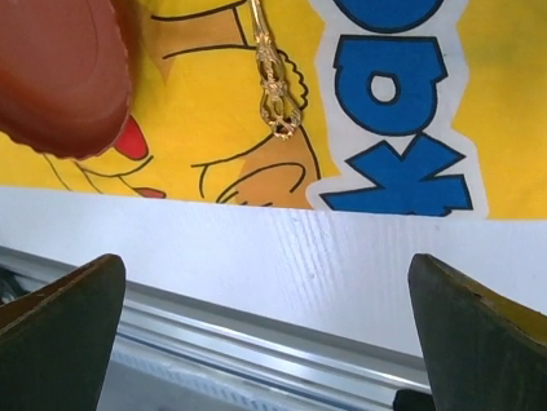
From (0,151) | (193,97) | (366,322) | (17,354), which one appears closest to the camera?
(17,354)

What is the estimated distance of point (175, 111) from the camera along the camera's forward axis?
260 mm

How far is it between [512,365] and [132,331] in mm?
452

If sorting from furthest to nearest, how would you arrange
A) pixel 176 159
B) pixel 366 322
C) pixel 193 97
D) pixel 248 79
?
pixel 366 322 > pixel 176 159 > pixel 193 97 > pixel 248 79

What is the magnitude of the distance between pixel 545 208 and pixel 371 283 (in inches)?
4.30

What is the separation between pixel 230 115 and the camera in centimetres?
24.7

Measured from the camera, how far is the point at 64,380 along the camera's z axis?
10.6 centimetres

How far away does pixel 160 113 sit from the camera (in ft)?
0.872

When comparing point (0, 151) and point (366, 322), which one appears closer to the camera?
point (366, 322)

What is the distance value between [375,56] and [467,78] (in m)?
0.035

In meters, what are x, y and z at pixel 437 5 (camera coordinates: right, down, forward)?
(0.056, -0.068, 0.170)

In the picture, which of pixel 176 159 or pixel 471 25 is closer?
pixel 471 25

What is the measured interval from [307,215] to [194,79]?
0.301 ft

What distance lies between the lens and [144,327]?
1.557ft

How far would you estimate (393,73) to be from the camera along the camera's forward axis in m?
0.194

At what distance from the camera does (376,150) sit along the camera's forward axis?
22.3 centimetres

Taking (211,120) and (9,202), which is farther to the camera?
(9,202)

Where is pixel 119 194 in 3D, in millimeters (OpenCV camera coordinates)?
(-102, -8, 337)

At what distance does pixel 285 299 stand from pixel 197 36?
0.609 feet

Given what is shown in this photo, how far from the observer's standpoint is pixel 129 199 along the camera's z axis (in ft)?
1.113

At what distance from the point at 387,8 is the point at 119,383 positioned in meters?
0.557

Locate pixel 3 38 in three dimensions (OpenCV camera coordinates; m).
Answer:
(-0.150, -0.093, 0.278)

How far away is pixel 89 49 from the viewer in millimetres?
252
